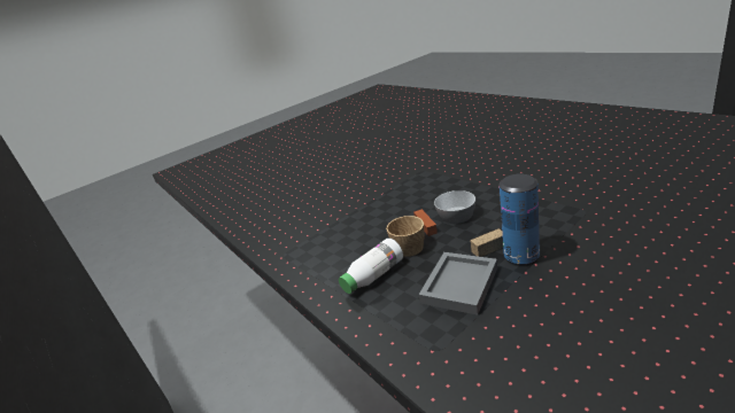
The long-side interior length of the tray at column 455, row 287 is 8.9 cm.
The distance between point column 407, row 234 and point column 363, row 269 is 14.1 cm.
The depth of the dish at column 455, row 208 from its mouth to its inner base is 3.1 cm.
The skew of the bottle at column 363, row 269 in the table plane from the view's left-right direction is 43°.
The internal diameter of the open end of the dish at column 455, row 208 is 7.4 cm.
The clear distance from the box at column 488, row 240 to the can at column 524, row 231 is 0.9 cm.
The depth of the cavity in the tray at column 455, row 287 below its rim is 0.9 cm.
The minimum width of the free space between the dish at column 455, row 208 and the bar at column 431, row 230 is 2.0 cm.
